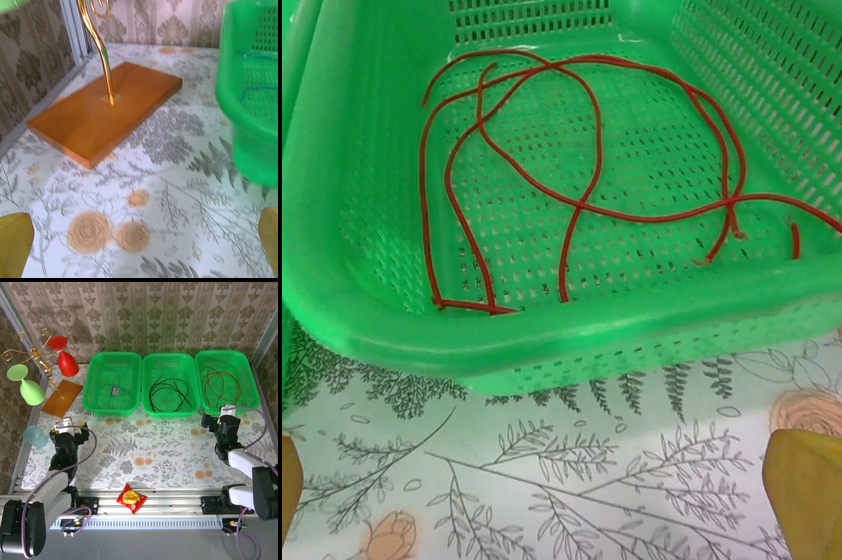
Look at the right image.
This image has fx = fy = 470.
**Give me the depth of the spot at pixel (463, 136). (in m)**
The spot at pixel (463, 136) sits about 0.307m away.

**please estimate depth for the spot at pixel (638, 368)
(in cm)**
Roughly 19.9cm from the viewpoint.

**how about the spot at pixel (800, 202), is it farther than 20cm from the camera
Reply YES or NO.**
YES.

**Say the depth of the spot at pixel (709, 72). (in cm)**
Approximately 33.7cm.

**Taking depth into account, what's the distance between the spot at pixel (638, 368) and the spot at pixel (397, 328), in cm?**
I'd say 11.7cm.

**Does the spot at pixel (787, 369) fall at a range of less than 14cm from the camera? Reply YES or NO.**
NO.

